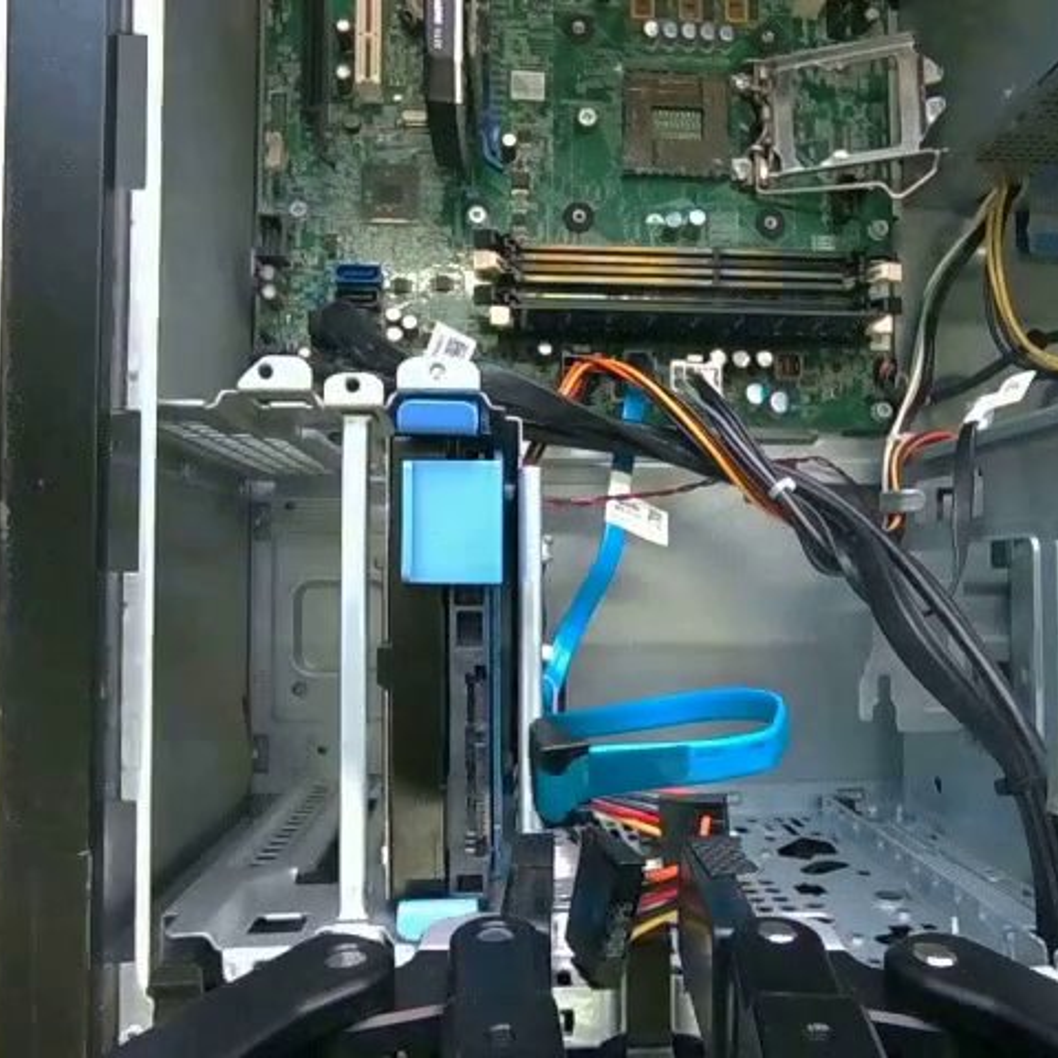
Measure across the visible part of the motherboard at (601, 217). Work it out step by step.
Real span ≈ 24.2 cm
Endpoints: (258, 217), (893, 217)
Span in pixels = 893 - 258 = 635 px
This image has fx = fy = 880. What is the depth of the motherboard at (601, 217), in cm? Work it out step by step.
Depth = focal length × real span / span in pixels = 880 × 24.2 / 635 = 33.5 cm
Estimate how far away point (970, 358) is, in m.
0.353
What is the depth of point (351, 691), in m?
0.186
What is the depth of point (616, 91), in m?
0.337
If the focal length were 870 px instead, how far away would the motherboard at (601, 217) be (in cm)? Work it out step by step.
Depth = focal length × real span / span in pixels = 870 × 24.2 / 635 = 33.2 cm
